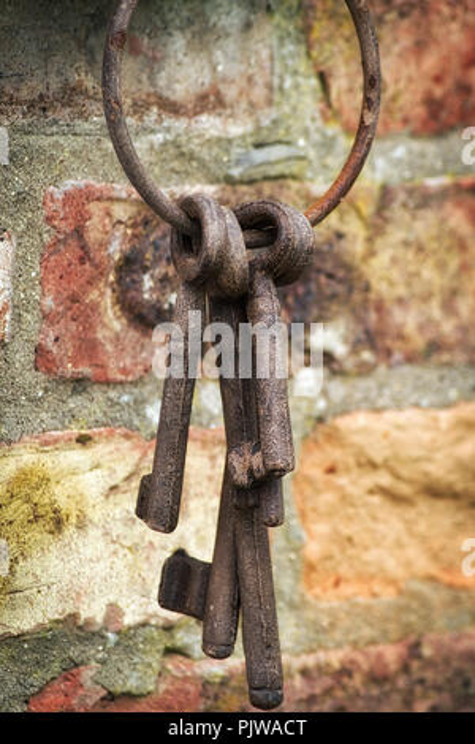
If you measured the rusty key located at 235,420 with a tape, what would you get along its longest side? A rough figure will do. I'd say 0.14 metres.
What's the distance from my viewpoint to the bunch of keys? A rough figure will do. The depth is 0.45 metres.
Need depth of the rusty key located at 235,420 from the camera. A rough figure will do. About 0.45 metres from the camera.
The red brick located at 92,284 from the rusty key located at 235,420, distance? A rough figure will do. About 0.08 metres, straight-line.
